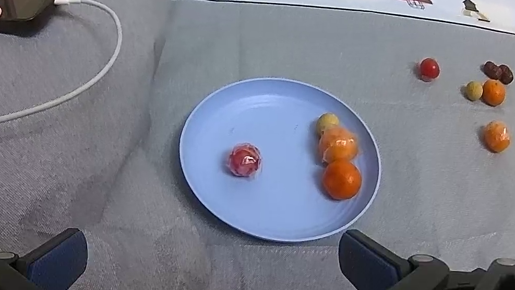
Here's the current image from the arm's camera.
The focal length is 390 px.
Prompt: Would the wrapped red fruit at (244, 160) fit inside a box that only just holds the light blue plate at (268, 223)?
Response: yes

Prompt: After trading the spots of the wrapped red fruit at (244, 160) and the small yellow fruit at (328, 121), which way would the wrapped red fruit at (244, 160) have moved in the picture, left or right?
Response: right

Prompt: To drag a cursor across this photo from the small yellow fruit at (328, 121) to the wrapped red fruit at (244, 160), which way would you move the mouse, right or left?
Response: left

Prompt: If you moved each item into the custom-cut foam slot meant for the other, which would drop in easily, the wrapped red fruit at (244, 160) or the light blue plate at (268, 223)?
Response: the wrapped red fruit

